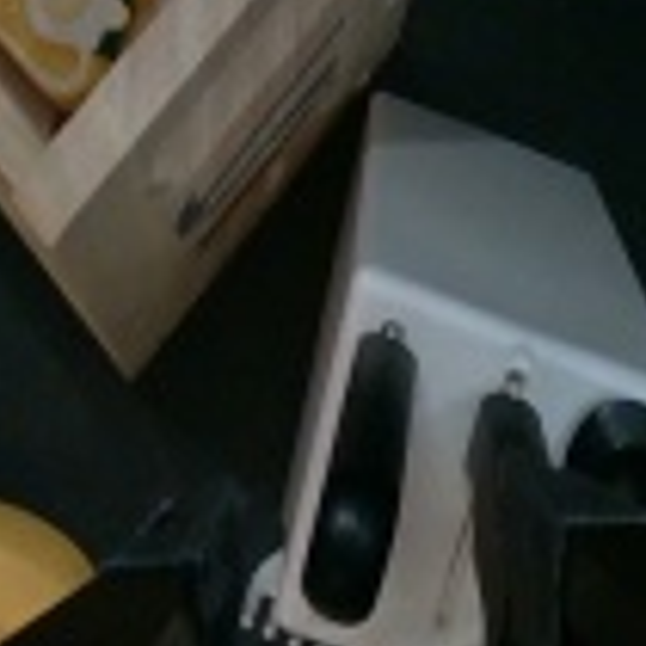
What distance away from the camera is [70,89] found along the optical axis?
0.927 ft

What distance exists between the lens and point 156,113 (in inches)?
7.60

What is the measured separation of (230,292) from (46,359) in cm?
6.0

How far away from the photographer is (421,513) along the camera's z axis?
185 millimetres

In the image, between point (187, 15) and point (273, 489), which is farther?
point (273, 489)

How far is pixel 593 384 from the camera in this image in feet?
0.582

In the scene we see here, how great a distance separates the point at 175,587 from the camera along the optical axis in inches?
4.23

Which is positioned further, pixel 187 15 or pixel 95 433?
pixel 95 433

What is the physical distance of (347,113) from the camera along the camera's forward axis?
323 mm

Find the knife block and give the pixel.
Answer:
[489, 236]

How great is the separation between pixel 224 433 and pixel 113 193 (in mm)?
116

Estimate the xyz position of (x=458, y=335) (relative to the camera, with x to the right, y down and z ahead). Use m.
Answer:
(0.025, 0.002, 0.178)

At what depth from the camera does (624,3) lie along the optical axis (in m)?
0.334

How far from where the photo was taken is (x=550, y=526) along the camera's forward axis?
0.392 feet

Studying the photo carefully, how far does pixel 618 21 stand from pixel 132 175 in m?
0.200

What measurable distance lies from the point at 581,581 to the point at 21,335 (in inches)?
9.17

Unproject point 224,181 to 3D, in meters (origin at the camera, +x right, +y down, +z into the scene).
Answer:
(-0.026, -0.028, 0.256)
